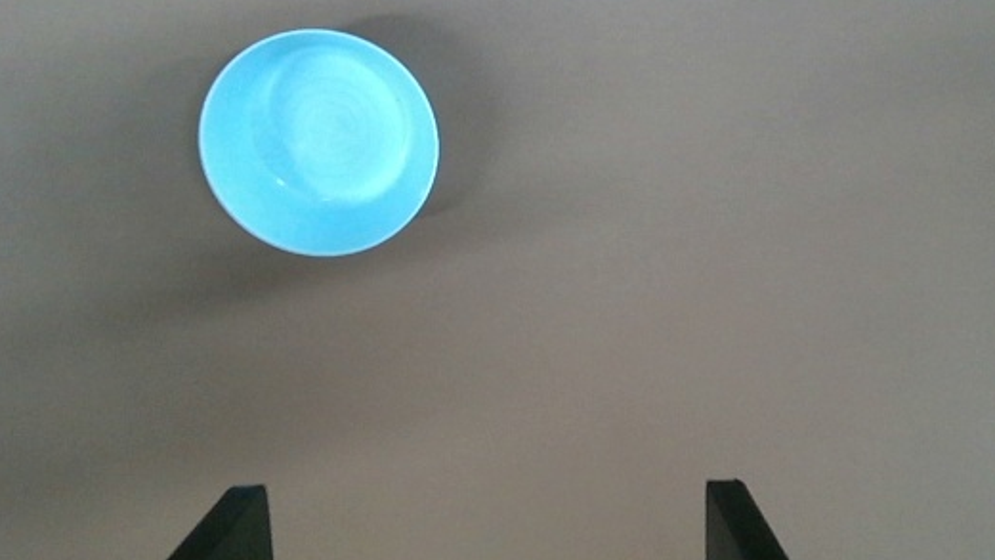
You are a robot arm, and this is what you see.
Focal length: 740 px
in-hand camera vertical offset from the tool axis to the light blue bowl seen at (317, 138) (cm) = up 7.9
the light blue bowl seen at (317, 138) forward offset from the fingertips along the tool axis (cm) = 27.2
left/right shift for the light blue bowl seen at (317, 138) (cm) = left 11.3
